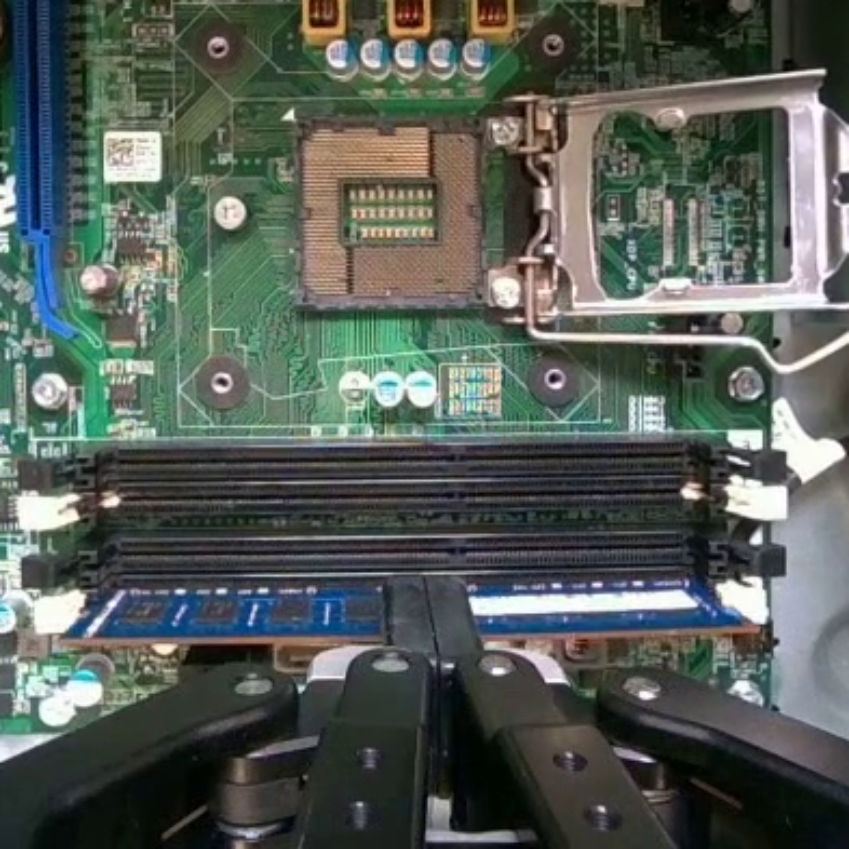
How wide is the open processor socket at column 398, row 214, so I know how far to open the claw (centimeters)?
4.0 centimeters.
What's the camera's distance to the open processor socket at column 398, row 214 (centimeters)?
19.2 centimeters.
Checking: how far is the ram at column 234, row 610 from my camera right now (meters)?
0.179 meters.
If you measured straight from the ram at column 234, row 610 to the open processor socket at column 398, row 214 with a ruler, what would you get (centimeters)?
9.3 centimeters.
